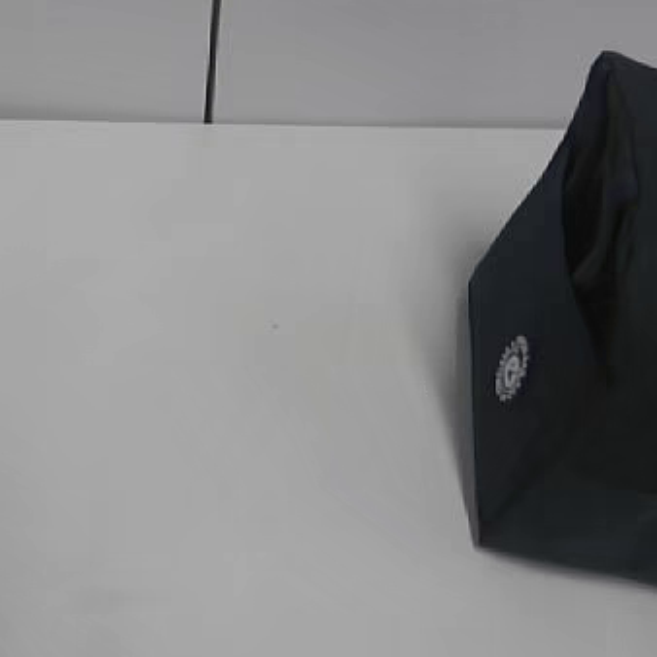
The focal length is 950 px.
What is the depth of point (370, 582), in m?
0.491
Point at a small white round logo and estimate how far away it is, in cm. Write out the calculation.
Pixel: (514, 366)
Opposite edges: (501, 401), (523, 336)
Span in pixels = sqrt((523 - 501)**2 + (401 - 336)**2) = 69 px
True span ~ 3.8 cm
Distance from the camera = focal length * true span / span in pixels = 950 * 3.8 / 69 = 52.3 cm
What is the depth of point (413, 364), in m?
0.618
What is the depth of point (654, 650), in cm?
47.9
